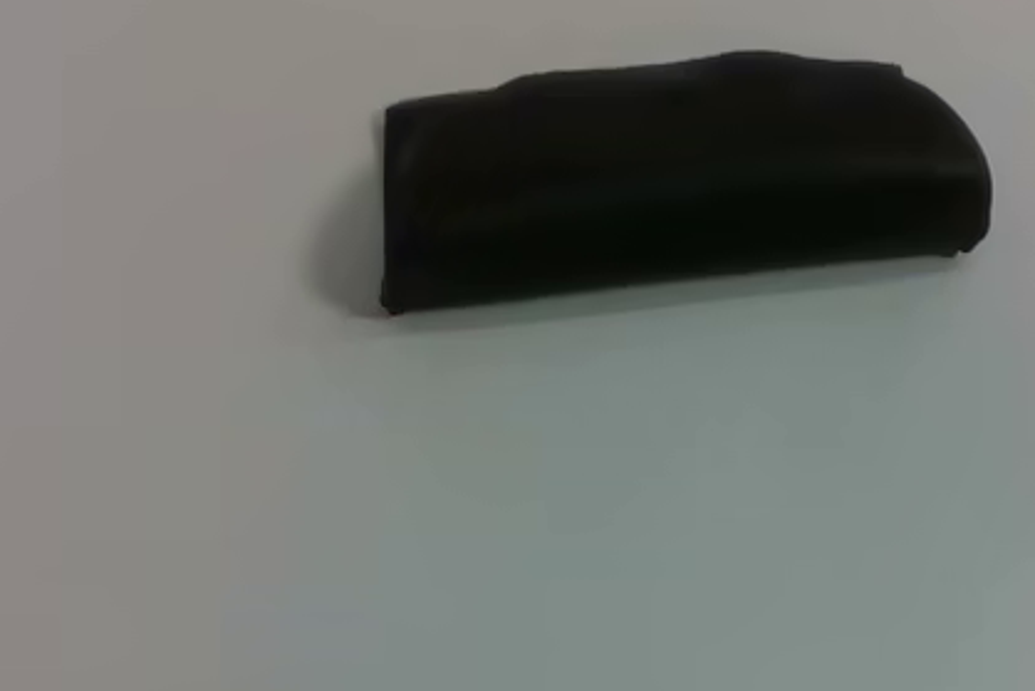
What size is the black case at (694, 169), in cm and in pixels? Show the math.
Actual span: about 16.8 cm
Edge pixels: (384, 202), (975, 141)
Span in pixels = sqrt((975 - 384)^2 + (202 - 141)^2) = 594 px
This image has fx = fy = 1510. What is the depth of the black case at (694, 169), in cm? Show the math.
Depth = focal length * actual span / span in pixels = 1510 * 16.8 / 594 = 42.7 cm
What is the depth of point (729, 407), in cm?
43.4
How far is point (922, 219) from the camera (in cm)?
44.1
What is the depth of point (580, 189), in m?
0.412
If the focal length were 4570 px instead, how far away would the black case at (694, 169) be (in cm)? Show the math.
Depth = focal length * actual span / span in pixels = 4570 * 16.8 / 594 = 129.3 cm
